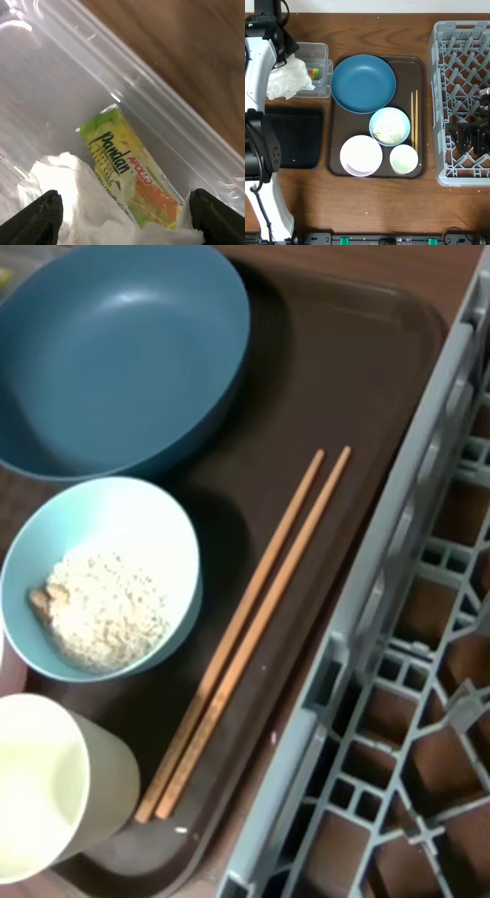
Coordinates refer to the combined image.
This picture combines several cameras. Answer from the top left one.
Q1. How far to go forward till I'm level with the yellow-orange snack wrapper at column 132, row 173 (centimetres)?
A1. 7.5

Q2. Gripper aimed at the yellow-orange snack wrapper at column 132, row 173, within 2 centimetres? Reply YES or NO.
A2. NO

